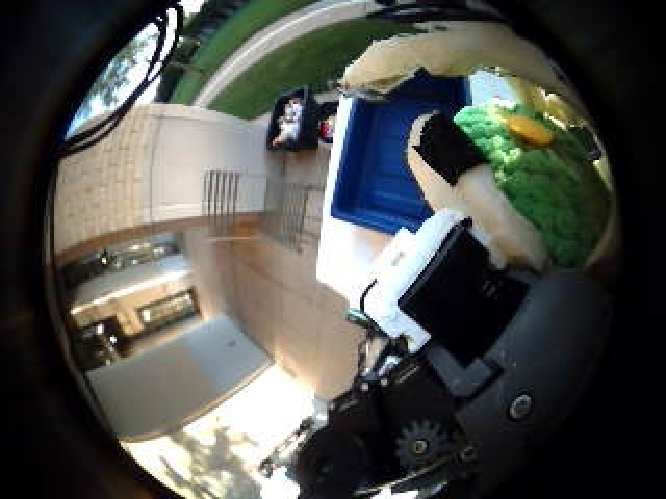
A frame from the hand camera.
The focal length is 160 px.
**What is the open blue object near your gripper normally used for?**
Holding or storing things

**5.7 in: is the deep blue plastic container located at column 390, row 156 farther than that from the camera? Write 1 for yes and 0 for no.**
1

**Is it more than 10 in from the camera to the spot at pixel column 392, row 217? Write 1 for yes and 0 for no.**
1

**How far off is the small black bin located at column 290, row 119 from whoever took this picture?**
About 42.5 in

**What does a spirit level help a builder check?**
Whether a surface is level

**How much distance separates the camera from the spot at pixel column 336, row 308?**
About 59.9 in

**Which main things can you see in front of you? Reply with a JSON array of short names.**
["blue bin", "white table", "black bin", "bumpy green item with a yellow piece on it", "gripper parts", "grass", "brick wall"]

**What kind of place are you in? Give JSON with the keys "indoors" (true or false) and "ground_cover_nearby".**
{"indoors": false, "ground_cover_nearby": ["paving", "grass"]}

